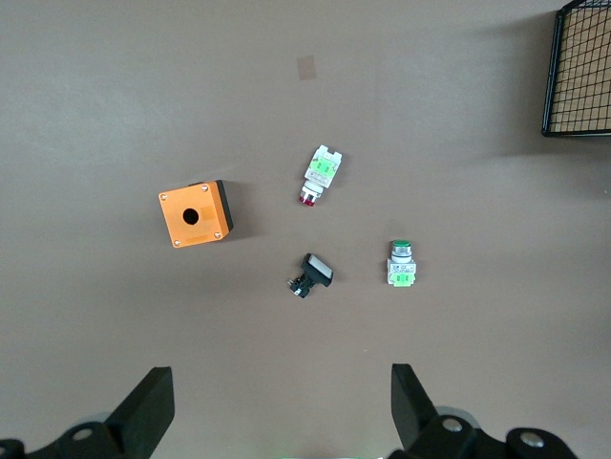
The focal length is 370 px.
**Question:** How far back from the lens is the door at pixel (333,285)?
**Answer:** no door in view

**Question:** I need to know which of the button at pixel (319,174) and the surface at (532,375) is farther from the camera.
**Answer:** the surface at (532,375)

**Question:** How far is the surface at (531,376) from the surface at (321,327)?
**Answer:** 35.0 cm

